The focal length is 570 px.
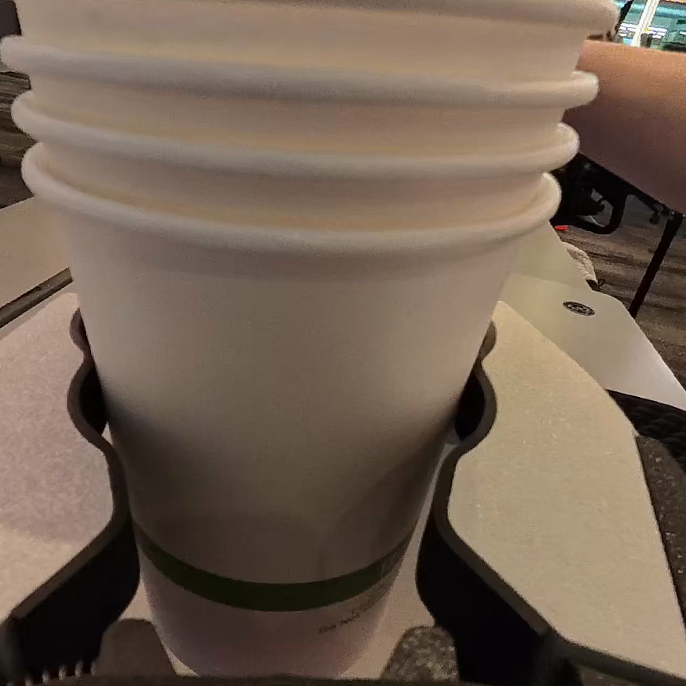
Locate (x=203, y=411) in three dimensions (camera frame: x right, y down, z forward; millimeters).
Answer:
(-21, 10, 84)

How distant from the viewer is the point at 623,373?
1.868ft

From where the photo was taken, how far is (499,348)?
0.362ft

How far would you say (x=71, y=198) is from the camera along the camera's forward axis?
0.230ft

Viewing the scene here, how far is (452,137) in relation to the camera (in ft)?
0.219

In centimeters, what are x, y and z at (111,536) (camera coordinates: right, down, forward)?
(-2.9, 2.4, 6.8)

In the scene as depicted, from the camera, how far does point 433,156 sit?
6.6cm

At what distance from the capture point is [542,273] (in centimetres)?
83.7

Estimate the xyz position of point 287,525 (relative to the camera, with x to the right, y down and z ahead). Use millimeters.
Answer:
(-10, 30, 96)

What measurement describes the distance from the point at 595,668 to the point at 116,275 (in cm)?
7.2

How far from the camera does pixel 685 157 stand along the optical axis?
1.144ft

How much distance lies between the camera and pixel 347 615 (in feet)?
0.382

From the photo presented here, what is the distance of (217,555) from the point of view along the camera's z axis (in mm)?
101
